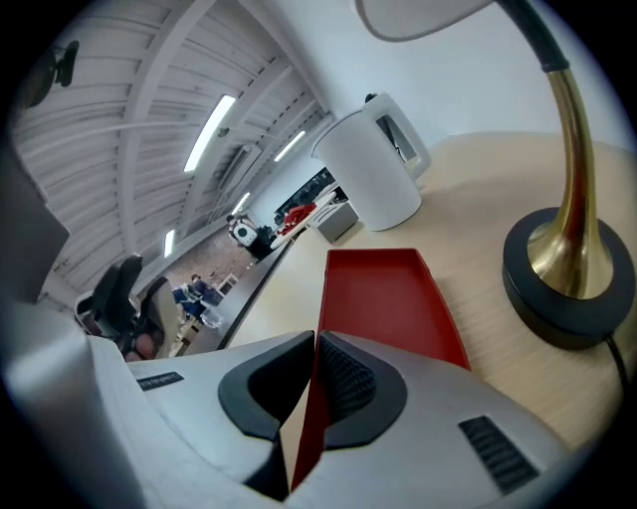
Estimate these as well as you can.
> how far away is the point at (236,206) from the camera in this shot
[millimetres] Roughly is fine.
5741 mm
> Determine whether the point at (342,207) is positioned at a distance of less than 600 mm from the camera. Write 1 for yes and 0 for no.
1
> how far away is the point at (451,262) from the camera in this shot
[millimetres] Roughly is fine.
159 mm
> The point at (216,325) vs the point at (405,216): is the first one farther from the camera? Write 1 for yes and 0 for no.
1
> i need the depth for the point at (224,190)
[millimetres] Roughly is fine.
3980 mm
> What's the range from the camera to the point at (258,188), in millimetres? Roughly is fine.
5548 mm
